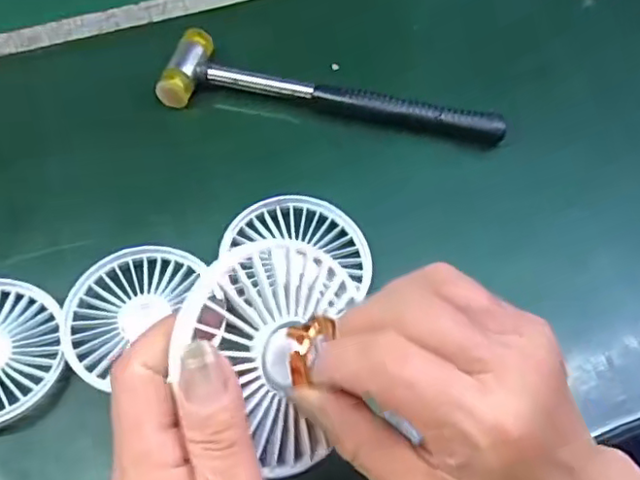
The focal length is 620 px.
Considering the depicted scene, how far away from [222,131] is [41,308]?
17.2 centimetres

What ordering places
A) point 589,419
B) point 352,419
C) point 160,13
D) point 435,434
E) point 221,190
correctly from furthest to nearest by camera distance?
point 160,13 > point 221,190 > point 589,419 > point 352,419 > point 435,434

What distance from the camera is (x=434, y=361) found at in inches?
7.63

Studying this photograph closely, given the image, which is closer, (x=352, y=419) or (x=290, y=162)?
(x=352, y=419)

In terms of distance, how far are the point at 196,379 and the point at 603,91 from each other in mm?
415

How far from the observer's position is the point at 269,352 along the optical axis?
23.1cm

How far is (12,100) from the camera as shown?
1.476 ft

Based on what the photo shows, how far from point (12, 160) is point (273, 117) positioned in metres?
0.186

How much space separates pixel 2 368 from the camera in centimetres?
33.2

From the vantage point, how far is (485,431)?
0.185 m

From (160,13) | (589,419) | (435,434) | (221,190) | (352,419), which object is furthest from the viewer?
(160,13)

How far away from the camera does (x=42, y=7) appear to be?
51.88 inches

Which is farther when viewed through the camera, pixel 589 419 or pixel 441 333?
pixel 589 419

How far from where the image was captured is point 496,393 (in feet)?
0.625

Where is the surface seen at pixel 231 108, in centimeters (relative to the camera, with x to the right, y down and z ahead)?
(-6.4, -9.5, 44.4)

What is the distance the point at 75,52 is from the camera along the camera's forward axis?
1.548 ft

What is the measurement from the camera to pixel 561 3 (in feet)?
1.706

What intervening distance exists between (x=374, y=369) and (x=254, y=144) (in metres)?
0.279

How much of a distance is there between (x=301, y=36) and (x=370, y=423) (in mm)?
401

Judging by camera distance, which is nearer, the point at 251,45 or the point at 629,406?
the point at 629,406

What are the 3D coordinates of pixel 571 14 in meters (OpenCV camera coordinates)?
(0.209, -0.188, 0.517)

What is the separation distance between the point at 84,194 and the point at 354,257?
0.189 metres

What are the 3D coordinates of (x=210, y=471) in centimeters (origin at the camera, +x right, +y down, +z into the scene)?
(-3.4, 7.2, 19.2)
